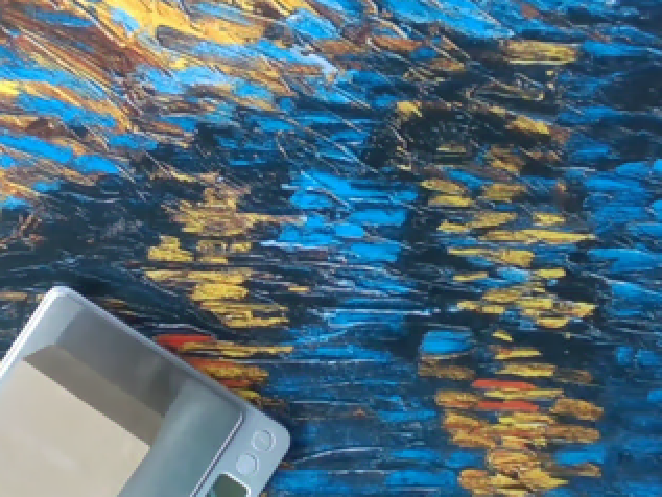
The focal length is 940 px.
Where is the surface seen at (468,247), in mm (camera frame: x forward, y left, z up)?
(432, -62, 0)

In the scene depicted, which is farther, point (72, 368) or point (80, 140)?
point (80, 140)

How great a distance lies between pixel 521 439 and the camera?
0.434 m

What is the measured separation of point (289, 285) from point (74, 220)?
0.101 metres

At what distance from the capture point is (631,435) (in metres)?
0.440

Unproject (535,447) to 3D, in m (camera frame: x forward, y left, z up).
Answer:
(0.435, -0.092, -0.090)

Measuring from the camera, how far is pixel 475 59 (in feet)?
1.423

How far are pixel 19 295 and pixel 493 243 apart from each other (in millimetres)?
214

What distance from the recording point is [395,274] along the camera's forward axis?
42.8 centimetres

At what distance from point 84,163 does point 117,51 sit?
5.3 centimetres

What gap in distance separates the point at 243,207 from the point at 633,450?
0.207 metres

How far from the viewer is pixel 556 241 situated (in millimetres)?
435

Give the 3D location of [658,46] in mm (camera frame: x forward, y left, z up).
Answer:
(443, -147, 91)

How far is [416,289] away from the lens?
429mm

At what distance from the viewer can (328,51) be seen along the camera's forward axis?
0.428 metres

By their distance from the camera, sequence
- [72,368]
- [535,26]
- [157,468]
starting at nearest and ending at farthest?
[72,368] → [157,468] → [535,26]

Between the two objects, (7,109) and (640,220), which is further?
(640,220)

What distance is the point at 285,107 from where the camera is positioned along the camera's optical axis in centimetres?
42.5

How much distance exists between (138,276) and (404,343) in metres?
0.123

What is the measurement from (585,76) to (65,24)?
235 millimetres

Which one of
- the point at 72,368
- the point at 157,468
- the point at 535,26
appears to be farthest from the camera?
the point at 535,26

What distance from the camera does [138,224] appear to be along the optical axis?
41.8 cm
